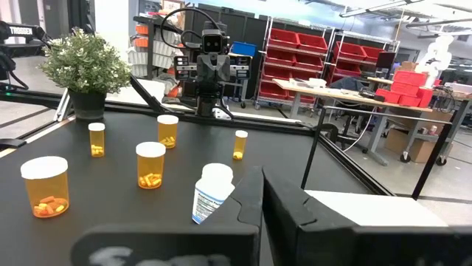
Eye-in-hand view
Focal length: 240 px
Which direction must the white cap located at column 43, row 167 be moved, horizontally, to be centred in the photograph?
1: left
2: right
2: right
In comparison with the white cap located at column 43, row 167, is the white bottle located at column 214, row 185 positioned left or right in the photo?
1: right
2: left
1: right
